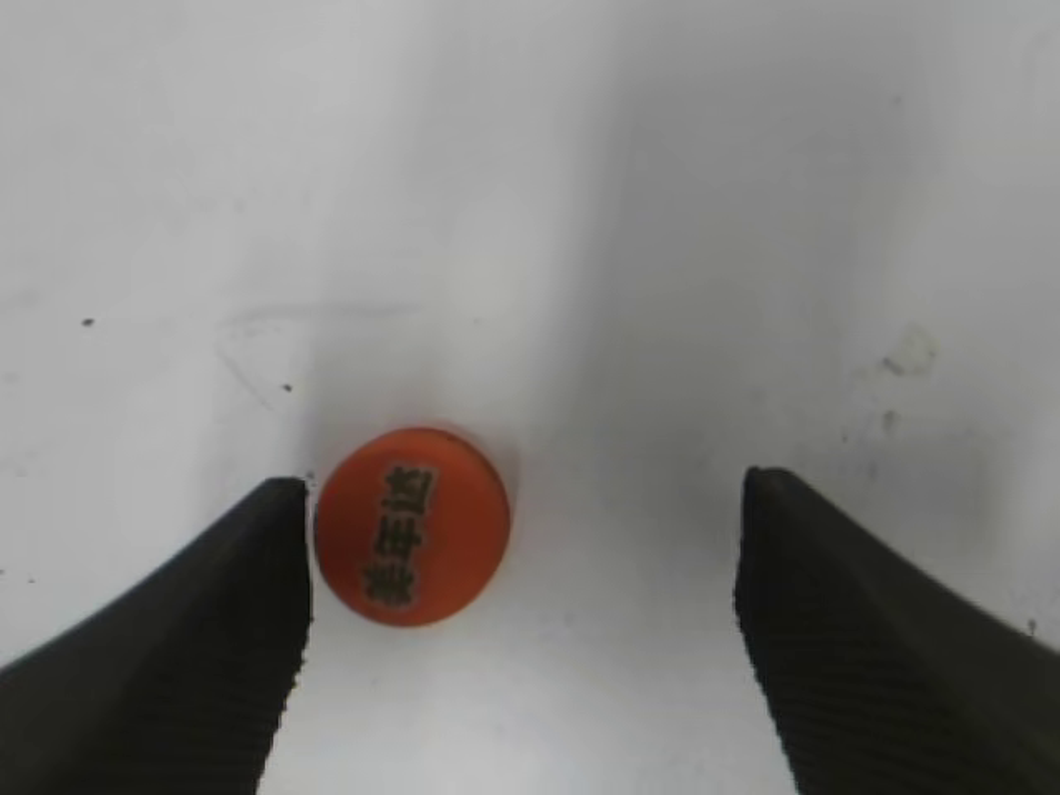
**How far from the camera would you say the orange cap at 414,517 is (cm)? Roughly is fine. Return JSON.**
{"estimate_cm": 12}

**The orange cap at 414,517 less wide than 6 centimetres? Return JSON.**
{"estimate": true}

